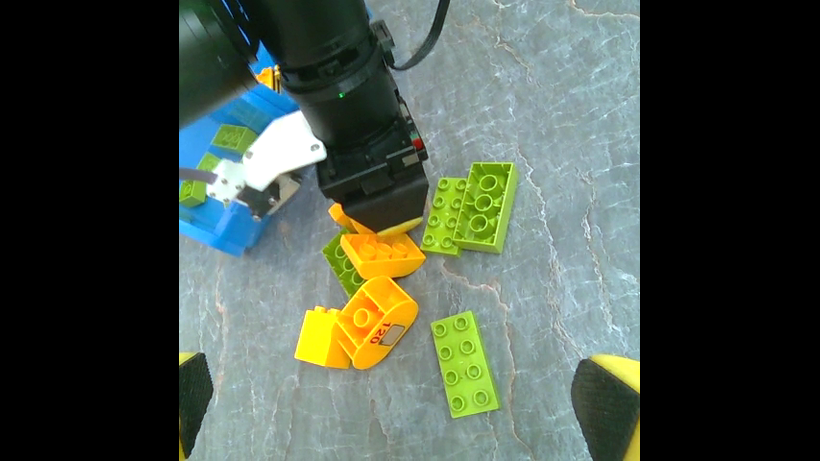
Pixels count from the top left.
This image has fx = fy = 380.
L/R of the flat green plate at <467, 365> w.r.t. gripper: Right.
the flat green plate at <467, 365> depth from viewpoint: 24.9cm.
